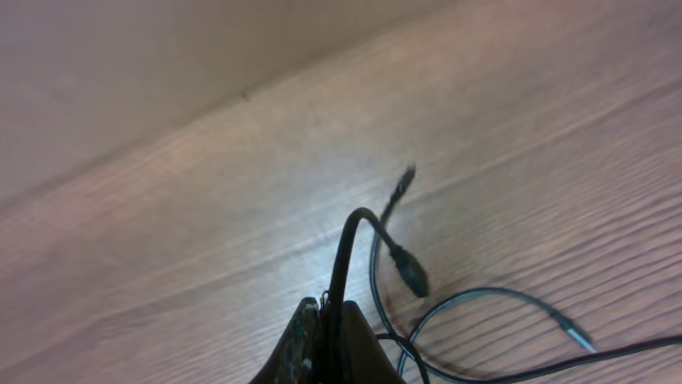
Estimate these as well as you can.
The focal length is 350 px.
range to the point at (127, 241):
33 centimeters.
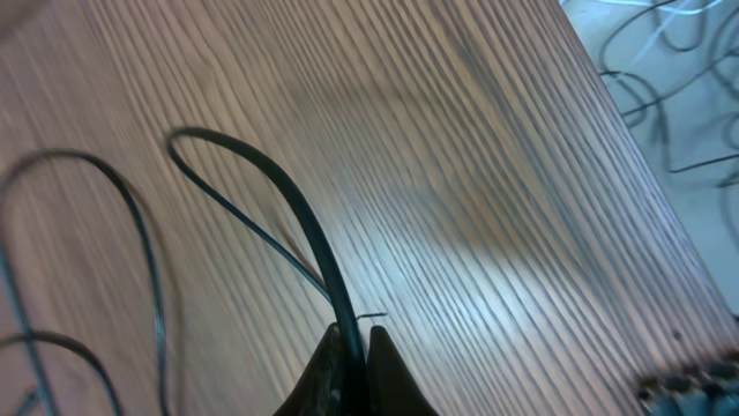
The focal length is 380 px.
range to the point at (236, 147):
25 centimeters.
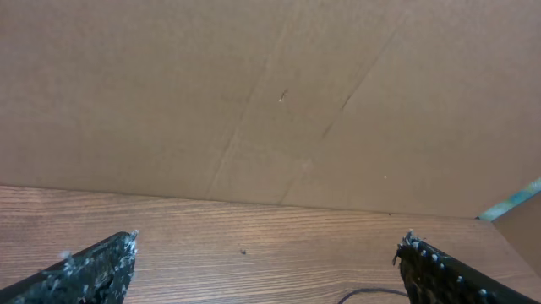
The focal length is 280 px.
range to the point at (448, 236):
69 centimeters.
